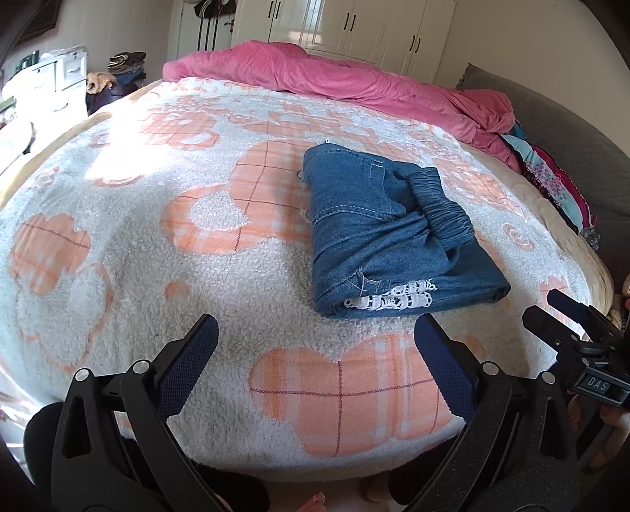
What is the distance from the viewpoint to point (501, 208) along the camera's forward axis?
1.195 feet

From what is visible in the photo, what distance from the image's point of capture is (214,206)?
0.664 feet

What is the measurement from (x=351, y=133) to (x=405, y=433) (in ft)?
1.572

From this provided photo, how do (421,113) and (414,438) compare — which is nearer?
(414,438)

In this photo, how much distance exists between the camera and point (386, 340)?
0.151 m

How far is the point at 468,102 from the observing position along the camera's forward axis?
86.5cm

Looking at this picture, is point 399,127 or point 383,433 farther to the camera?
point 399,127

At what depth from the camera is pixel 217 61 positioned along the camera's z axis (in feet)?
1.898

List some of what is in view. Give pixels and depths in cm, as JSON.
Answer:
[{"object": "folded denim pants", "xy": [388, 230], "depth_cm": 15.3}, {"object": "white-and-orange blanket", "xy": [158, 244], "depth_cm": 15.9}]

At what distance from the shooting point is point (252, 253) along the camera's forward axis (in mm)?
175

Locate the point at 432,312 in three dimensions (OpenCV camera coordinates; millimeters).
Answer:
(91, 48, 169)

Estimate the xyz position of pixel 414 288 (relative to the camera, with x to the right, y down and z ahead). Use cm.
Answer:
(6.8, 2.6, 15.5)

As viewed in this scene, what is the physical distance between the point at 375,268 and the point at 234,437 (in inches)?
5.02

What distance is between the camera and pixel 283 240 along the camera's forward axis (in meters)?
0.191

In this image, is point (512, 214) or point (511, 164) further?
point (511, 164)

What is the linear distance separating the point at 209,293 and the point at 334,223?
0.093m

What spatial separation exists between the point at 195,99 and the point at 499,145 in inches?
49.75

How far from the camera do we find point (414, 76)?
7.116ft
